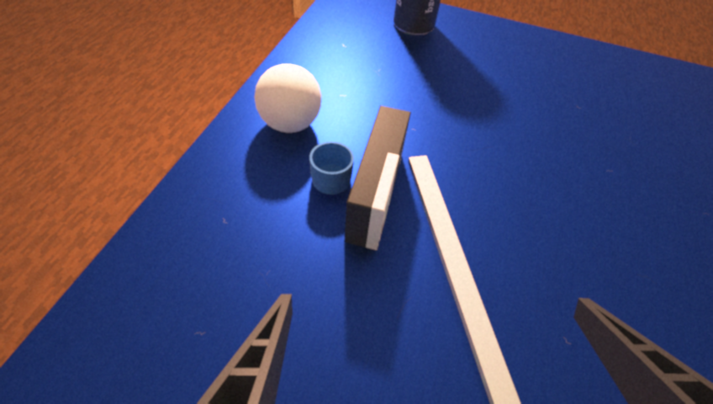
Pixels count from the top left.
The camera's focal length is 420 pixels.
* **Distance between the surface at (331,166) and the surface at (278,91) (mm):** 78
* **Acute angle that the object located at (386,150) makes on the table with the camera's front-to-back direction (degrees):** 10
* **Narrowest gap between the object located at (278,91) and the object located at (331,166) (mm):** 32
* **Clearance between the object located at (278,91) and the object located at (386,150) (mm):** 56
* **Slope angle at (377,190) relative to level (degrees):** 0
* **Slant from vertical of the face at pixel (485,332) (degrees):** 90
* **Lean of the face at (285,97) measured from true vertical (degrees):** 42
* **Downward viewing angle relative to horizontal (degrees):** 53
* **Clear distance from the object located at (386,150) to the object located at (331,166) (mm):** 10
